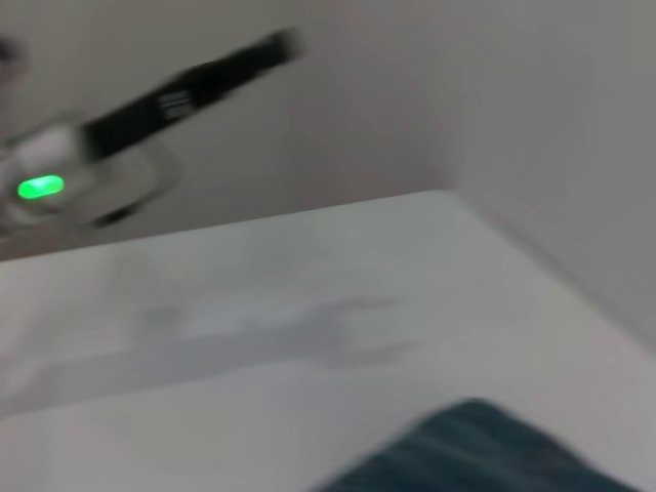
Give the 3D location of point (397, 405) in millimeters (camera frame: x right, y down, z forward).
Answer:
(47, 119, 467)

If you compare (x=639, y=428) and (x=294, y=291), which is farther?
(x=294, y=291)

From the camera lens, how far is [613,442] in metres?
0.43

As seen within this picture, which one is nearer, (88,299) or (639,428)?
(639,428)

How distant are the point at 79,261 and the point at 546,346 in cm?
49.3

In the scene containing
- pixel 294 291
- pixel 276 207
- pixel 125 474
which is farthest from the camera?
pixel 276 207

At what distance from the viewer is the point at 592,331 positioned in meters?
0.53

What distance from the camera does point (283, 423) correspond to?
0.46 m

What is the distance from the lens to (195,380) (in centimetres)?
50.7

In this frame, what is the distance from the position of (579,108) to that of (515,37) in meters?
0.10

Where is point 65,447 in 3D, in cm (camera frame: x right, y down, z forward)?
(-19.4, 14.4, 45.2)

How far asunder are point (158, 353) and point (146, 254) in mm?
186

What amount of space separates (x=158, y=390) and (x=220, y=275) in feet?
0.56

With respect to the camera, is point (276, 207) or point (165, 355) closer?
point (165, 355)

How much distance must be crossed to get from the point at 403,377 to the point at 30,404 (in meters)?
0.29

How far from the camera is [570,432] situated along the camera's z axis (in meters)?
0.44

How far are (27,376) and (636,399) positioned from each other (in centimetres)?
48.2

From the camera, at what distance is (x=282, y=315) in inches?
22.79

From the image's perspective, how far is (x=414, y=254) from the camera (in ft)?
2.18

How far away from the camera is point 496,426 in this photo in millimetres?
435

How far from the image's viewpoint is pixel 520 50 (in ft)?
1.87

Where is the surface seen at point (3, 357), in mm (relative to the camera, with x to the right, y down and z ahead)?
(-290, 96, 548)

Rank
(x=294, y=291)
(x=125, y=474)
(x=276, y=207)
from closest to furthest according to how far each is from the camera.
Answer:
(x=125, y=474) → (x=294, y=291) → (x=276, y=207)
